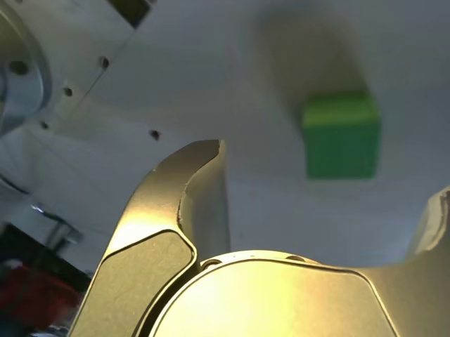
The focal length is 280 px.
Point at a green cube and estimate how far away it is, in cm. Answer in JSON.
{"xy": [341, 135], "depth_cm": 15.4}
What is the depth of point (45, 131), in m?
0.274
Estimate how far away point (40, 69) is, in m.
0.218
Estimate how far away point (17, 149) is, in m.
0.304
